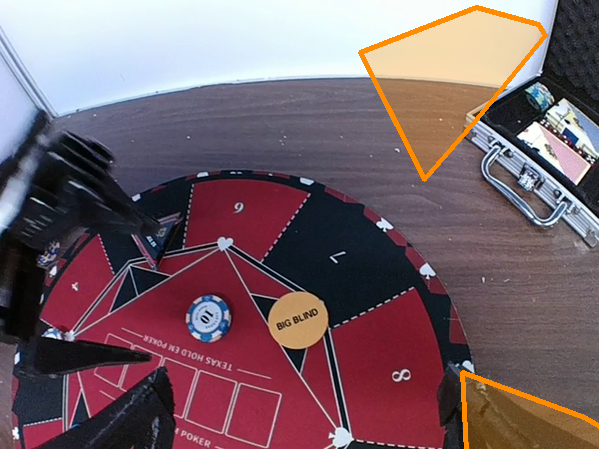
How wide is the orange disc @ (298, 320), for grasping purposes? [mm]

49 millimeters

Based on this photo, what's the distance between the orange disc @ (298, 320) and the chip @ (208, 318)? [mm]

76 millimeters

